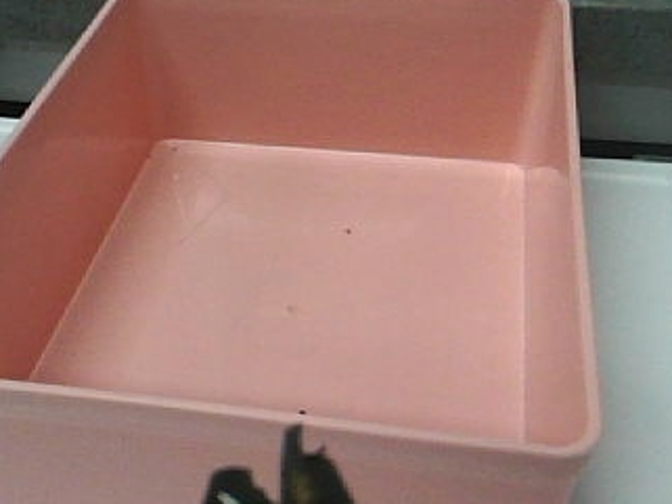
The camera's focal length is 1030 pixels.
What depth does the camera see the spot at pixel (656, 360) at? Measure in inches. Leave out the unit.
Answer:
18.9
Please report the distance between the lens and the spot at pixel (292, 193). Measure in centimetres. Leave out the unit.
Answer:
57.6
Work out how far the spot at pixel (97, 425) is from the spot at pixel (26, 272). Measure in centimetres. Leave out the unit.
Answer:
15.1
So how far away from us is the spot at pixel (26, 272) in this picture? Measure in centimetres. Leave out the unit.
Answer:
45.1
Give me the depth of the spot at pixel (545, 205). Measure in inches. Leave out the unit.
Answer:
18.9
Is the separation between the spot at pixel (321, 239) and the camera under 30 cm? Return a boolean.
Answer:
False
